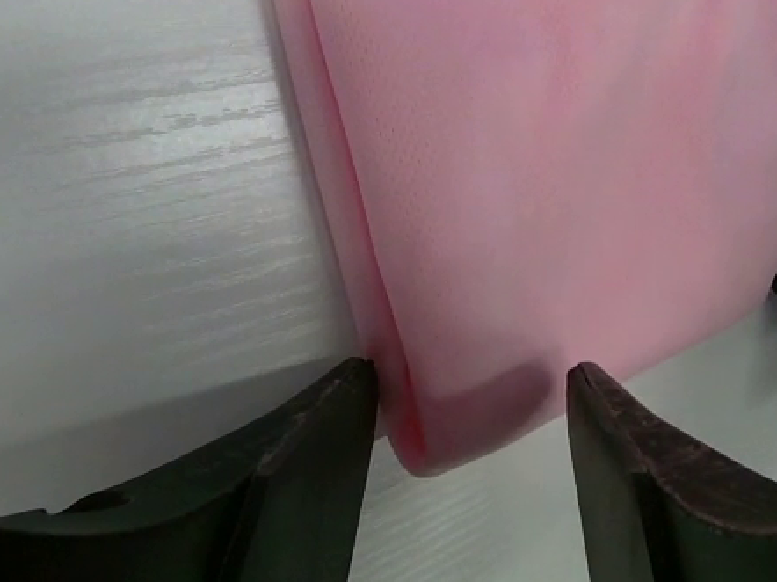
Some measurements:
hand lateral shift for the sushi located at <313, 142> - no sushi in view
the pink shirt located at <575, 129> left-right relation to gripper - right
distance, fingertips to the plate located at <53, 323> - no plate in view
